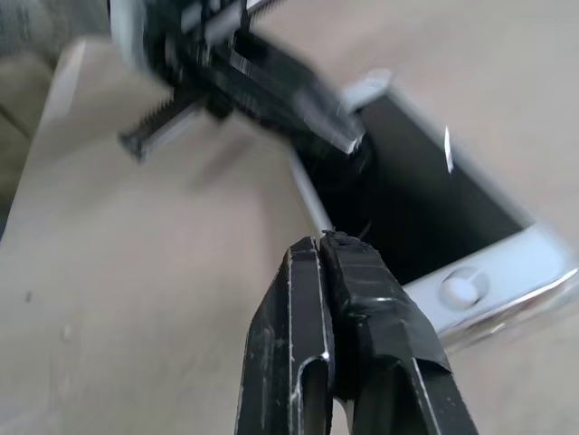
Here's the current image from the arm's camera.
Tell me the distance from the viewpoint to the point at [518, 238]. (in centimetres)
10.4 centimetres

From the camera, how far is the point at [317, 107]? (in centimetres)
13.0 centimetres

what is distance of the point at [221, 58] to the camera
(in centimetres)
13.6 centimetres

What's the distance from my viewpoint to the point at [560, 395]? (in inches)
3.6 inches

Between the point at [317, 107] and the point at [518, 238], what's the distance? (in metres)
0.078 metres

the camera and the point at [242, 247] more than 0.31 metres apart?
No

